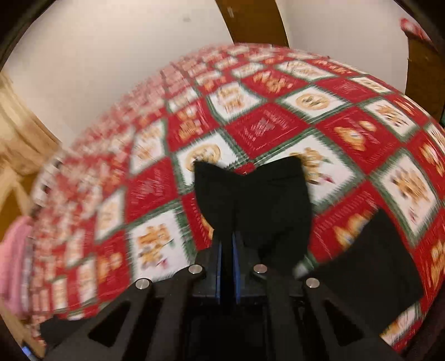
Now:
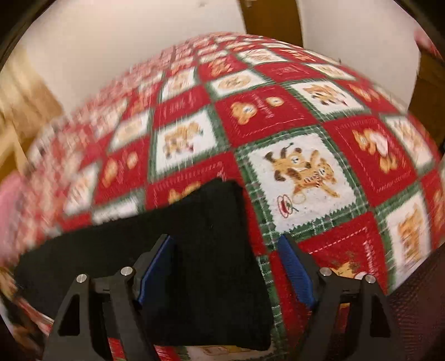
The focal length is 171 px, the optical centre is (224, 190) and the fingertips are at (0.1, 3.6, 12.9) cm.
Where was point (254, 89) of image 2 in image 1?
[341, 111]
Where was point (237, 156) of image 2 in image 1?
[375, 184]
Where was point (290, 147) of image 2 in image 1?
[402, 171]
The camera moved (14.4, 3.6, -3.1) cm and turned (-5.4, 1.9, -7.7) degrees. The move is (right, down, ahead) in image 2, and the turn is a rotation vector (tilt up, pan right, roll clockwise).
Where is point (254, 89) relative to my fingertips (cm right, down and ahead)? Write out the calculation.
In image 1: (341, 111)
Lens distortion: too large to triangulate
Depth by eye ≈ 22.0 cm
Right of the camera ≈ 4.5 cm
Down from the camera ≈ -15.1 cm
From the fingertips = (right, down, depth) − fingertips = (4.5, -15.1, 22.0) − (0.1, 3.6, 12.9) = (4.4, -18.7, 9.1) cm
If I closed now, would that point be between the fingertips? no
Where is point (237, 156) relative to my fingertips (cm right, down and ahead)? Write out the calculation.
In image 1: (375, 184)
Lens distortion: too large to triangulate
Depth by eye ≈ 16.5 cm
Right of the camera = (x − centre x) × depth / focal length = (237 − 224) × 16.5 / 171 = 1.3 cm
Down from the camera = (y − centre y) × depth / focal length = (156 − 190) × 16.5 / 171 = -3.3 cm
From the fingertips = (right, down, depth) − fingertips = (1.3, -3.3, 16.5) − (0.1, 3.6, 12.9) = (1.2, -6.9, 3.6) cm
If I closed now, would that point be between the fingertips? no
